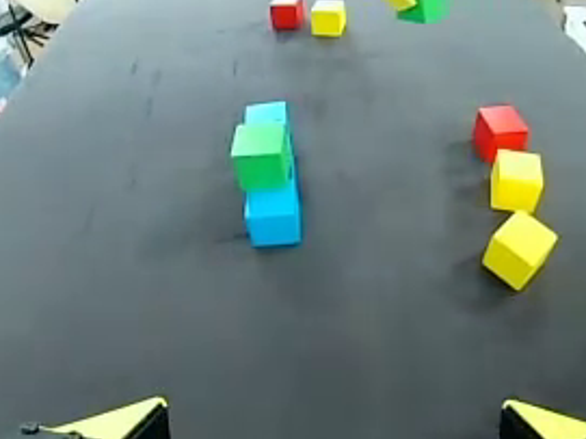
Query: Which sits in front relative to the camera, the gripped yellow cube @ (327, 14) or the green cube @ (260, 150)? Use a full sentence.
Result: Checking the gripped yellow cube @ (327, 14) against the green cube @ (260, 150), the one with less depth is the green cube.
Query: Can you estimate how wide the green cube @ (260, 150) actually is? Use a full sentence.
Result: The green cube @ (260, 150) has a width of 0.034 metres.
